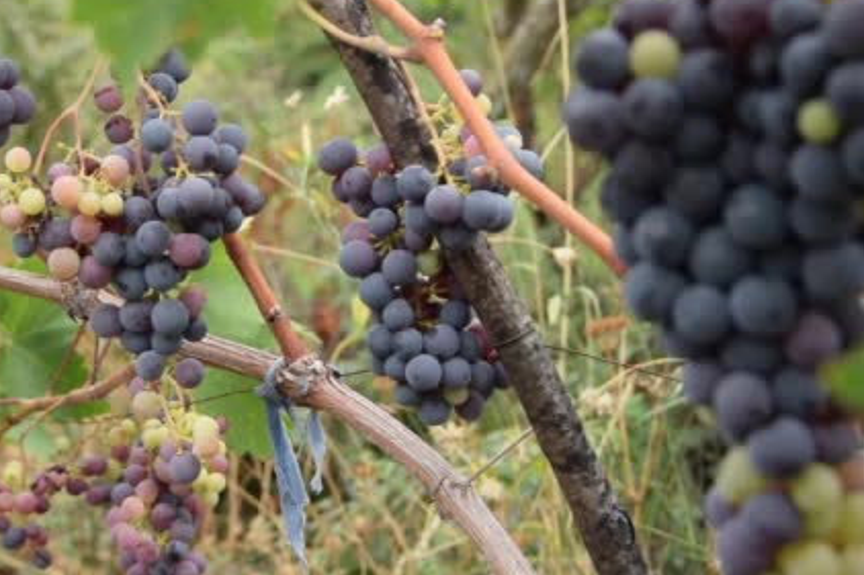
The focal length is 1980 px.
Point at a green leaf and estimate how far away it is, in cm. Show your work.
Pixel: (244, 330)
Edge pixels: (220, 244), (246, 451)
Span in the image = sqrt((246 - 220)^2 + (451 - 244)^2) = 209 px
True span: about 10.3 cm
Distance from the camera = focal length * true span / span in the image = 1980 * 10.3 / 209 = 97.6 cm
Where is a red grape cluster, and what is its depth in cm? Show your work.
Pixel: (420, 271)
Edge pixels: (441, 422), (465, 74)
Span in the image = sqrt((465 - 441)^2 + (422 - 74)^2) = 349 px
True span: about 13.7 cm
Distance from the camera = focal length * true span / span in the image = 1980 * 13.7 / 349 = 77.7 cm
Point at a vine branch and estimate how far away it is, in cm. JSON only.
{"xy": [471, 111], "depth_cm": 70.8}
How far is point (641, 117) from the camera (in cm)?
57.7
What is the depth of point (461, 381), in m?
0.782
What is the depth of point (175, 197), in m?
0.768
